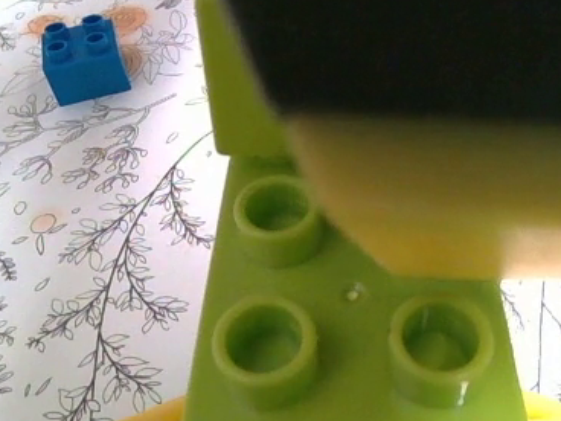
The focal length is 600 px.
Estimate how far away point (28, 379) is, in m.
0.17
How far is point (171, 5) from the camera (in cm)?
31.5
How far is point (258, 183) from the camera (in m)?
0.07
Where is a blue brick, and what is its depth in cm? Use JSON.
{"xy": [83, 58], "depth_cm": 25.0}
